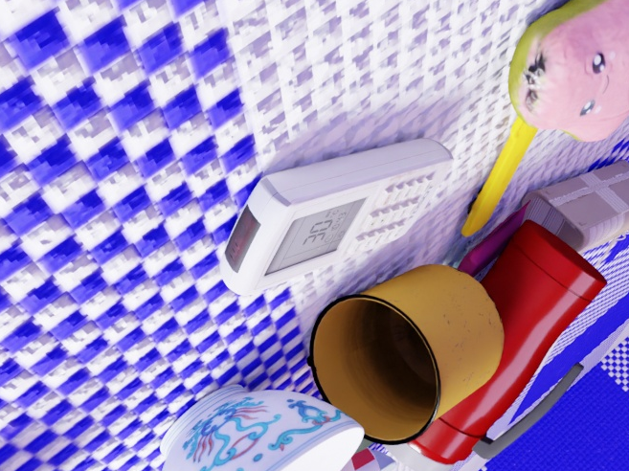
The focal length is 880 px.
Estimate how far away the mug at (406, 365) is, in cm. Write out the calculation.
Edges: (330, 404), (482, 285)
Actual span ~ 13.0 cm
Span in the image = sqrt((482 - 330)**2 + (404 - 285)**2) = 193 px
Depth = focal length * actual span / span in the image = 880 * 13.0 / 193 = 59.3 cm
